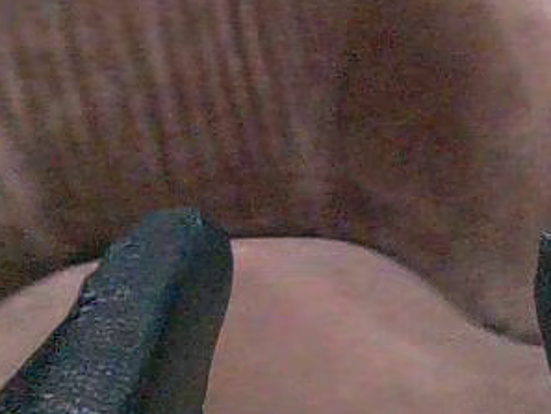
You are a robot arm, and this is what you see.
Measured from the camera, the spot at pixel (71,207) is 85.5 centimetres away.
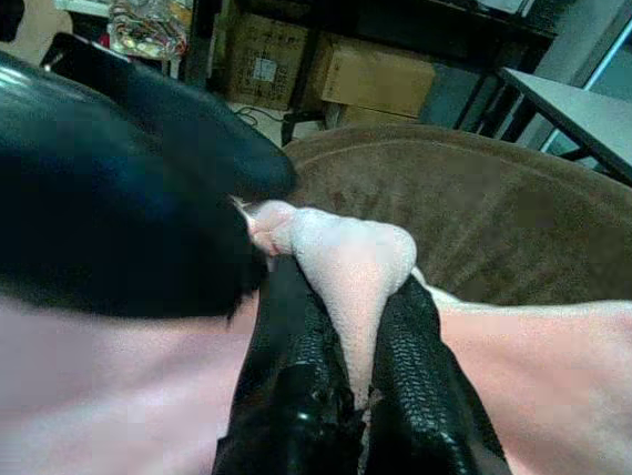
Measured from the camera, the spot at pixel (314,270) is 7.6 centimetres away.
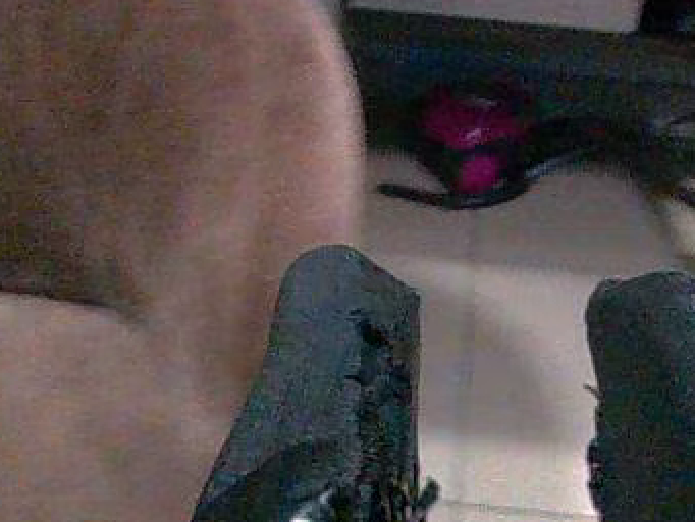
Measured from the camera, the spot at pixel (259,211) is 57.6 centimetres away.
